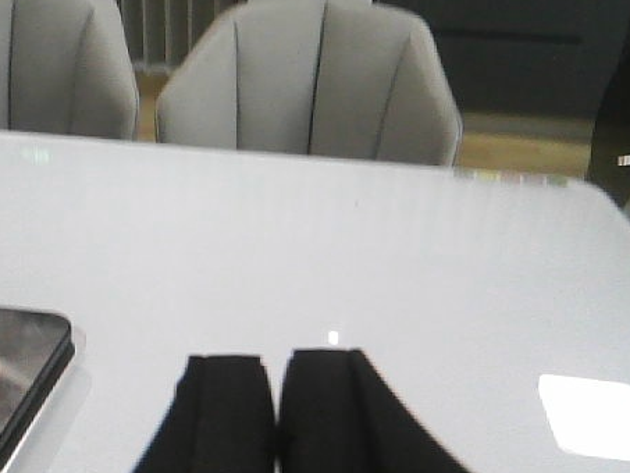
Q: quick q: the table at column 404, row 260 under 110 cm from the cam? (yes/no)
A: Yes.
